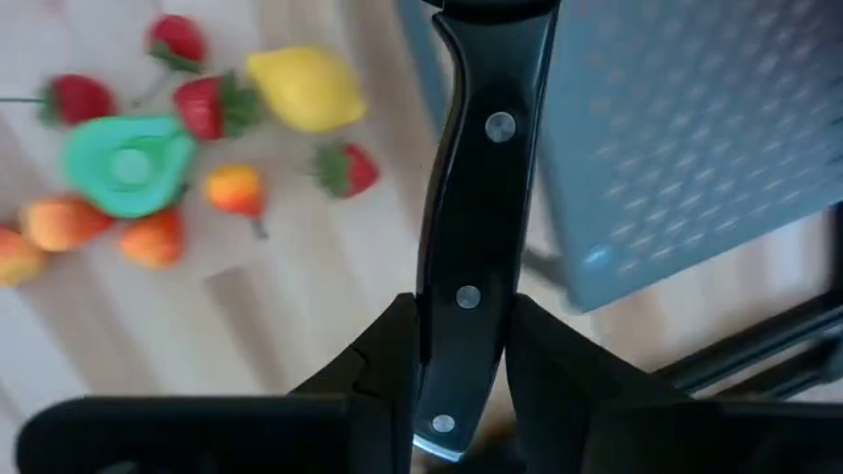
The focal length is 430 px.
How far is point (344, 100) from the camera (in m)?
0.224
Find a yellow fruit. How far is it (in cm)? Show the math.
Position in the image: (303, 77)
Edge pixels: (293, 46), (322, 132)
Span in pixels = √((322 − 293)² + (132 − 46)²) = 91 px
True span ≈ 4.5 cm
Depth = focal length × true span ÷ span in pixels = 430 × 4.5 ÷ 91 = 21.3 cm
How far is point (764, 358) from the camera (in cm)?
37.8
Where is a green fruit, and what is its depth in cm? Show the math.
Position in the image: (129, 153)
Edge pixels: (129, 118), (133, 218)
Span in pixels = √((133 − 129)² + (218 − 118)²) = 100 px
True span ≈ 5.0 cm
Depth = focal length × true span ÷ span in pixels = 430 × 5.0 ÷ 100 = 21.5 cm
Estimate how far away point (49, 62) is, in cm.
21.7
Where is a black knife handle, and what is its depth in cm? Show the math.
Position in the image: (481, 179)
Edge pixels: (426, 217), (524, 231)
Span in pixels = √((524 − 426)² + (231 − 217)²) = 99 px
True span ≈ 2.0 cm
Depth = focal length × true span ÷ span in pixels = 430 × 2.0 ÷ 99 = 8.7 cm
